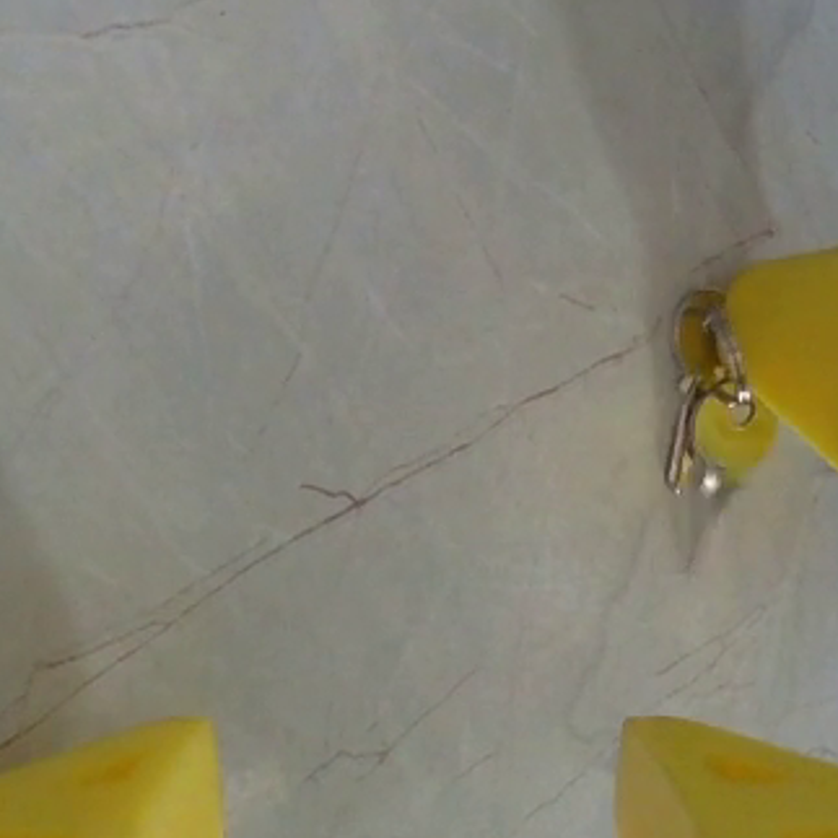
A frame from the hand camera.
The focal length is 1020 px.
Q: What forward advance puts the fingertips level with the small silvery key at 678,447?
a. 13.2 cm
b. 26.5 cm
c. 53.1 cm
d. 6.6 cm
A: d. 6.6 cm
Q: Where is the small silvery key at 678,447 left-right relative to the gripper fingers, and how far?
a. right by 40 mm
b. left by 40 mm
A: a. right by 40 mm
